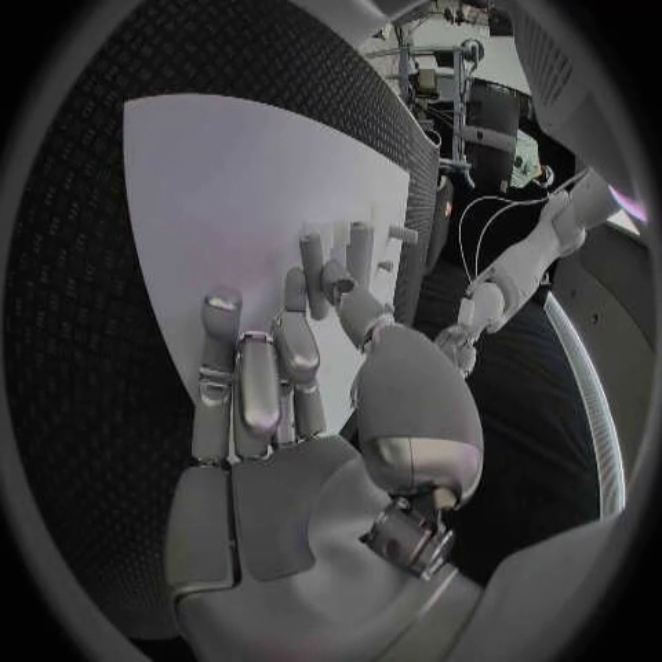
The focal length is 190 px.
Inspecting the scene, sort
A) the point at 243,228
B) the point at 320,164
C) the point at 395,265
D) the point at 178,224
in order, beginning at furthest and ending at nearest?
the point at 395,265, the point at 320,164, the point at 243,228, the point at 178,224

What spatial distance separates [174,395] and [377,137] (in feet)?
0.940

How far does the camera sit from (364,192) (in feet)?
0.606

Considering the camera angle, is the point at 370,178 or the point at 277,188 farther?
the point at 370,178

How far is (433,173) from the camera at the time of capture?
444 millimetres

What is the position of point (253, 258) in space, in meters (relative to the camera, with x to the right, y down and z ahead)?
(-0.047, -0.037, 0.109)

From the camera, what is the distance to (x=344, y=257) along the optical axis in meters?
0.188

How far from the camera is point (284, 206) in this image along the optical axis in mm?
115

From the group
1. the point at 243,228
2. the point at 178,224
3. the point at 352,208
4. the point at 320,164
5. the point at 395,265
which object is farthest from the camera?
the point at 395,265

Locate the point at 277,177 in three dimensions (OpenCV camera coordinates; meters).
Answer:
(-0.032, -0.080, 0.103)

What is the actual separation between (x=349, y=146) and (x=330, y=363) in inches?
7.76

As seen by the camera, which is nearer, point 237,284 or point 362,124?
point 237,284

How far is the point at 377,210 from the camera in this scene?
0.214 metres

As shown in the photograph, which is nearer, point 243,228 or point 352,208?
point 243,228

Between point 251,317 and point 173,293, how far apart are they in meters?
0.054

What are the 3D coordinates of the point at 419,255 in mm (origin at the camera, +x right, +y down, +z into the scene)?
(296, -189, 524)

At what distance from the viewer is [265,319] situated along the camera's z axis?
0.131 m

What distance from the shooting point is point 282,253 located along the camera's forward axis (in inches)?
4.96

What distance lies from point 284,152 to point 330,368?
0.640ft

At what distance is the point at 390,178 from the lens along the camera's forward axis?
0.226 m

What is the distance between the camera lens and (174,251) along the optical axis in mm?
70

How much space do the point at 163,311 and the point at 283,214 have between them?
0.292 ft

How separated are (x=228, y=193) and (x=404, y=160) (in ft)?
1.030
